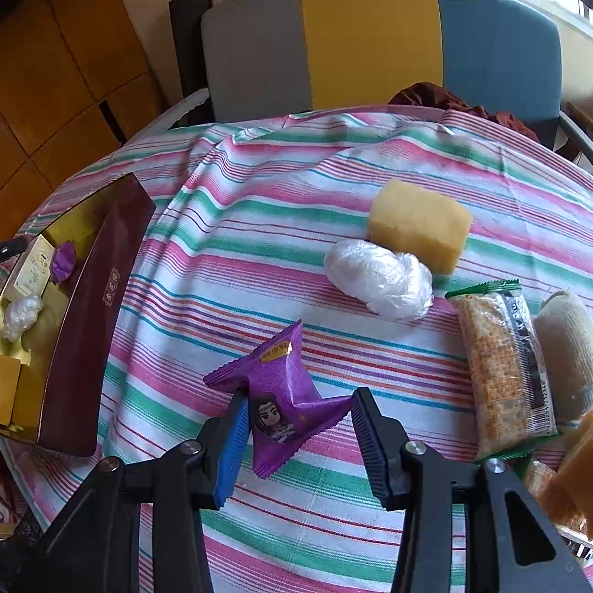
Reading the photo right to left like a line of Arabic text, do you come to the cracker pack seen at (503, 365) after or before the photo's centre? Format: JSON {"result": "before"}
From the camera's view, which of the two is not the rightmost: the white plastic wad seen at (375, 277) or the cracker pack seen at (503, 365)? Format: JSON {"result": "the white plastic wad"}
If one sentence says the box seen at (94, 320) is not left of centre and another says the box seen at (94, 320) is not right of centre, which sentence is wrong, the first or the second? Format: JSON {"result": "the first"}
